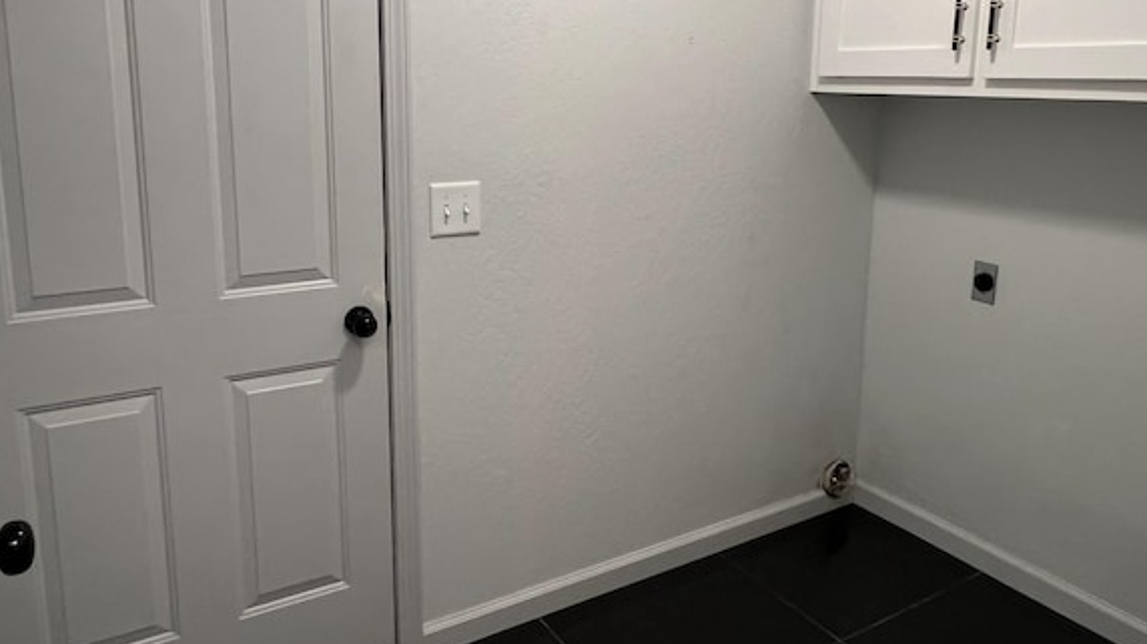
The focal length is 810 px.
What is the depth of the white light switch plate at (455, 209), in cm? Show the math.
Endpoints: (455, 181), (455, 236)
Actual span ~ 12.1 cm
Span in the image = 236 - 181 = 55 px
Distance = focal length * actual span / span in the image = 810 * 12.1 / 55 = 178.2 cm
